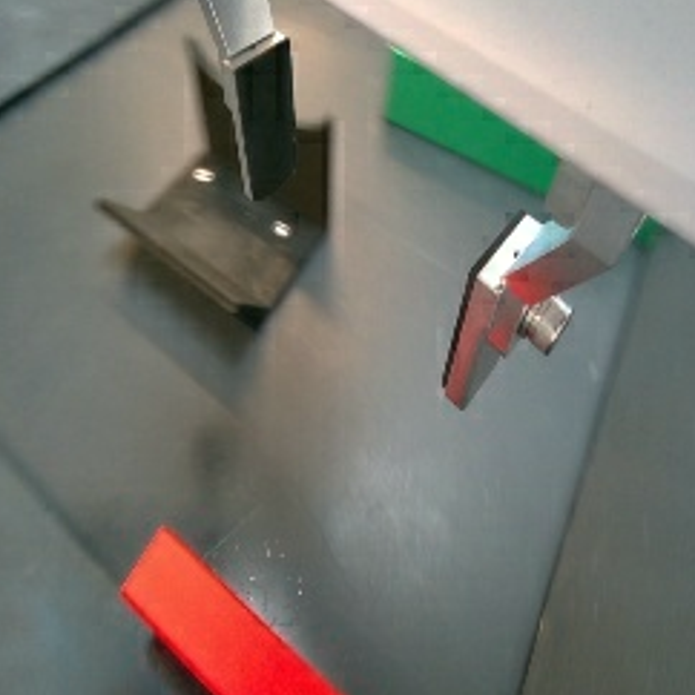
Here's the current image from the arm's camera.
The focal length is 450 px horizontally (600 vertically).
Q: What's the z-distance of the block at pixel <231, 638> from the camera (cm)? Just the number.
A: 16.3
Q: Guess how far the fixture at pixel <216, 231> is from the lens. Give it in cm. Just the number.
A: 32.6
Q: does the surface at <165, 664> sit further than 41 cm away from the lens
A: nope
